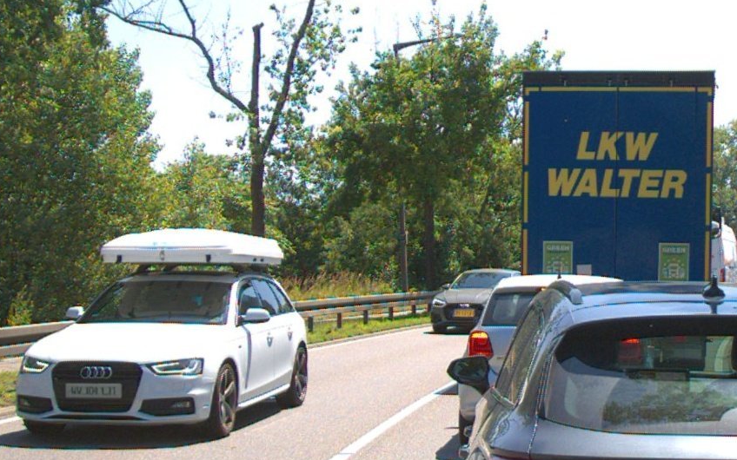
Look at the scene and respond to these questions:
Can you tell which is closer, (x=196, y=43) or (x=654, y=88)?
(x=654, y=88)

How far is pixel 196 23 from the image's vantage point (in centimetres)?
2719

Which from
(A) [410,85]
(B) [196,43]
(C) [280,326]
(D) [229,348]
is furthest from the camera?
(A) [410,85]

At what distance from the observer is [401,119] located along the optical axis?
38.2 meters

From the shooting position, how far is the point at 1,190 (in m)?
30.0

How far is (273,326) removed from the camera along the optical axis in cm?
1437

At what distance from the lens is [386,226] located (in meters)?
54.7

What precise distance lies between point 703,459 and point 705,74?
15155mm

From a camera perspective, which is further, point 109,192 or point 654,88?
point 109,192

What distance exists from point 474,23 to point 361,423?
26.9 metres

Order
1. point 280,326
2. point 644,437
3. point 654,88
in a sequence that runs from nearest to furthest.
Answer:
1. point 644,437
2. point 280,326
3. point 654,88

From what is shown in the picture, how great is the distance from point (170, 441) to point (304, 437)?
116cm

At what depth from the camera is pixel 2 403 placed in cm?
1480

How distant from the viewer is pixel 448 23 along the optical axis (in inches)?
1617

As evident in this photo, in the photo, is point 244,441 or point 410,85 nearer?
point 244,441

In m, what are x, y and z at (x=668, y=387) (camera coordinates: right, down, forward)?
(0.88, 0.44, 4.05)

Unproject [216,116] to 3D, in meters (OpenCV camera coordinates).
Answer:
(-2.93, -2.11, 27.84)

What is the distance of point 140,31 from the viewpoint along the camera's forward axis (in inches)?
1045

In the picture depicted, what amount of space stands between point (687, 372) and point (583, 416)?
36cm

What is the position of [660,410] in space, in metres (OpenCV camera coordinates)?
(0.84, 0.50, 3.98)

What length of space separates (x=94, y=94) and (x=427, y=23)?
13.9 metres

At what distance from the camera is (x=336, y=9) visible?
95.6 feet

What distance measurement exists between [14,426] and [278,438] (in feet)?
8.46
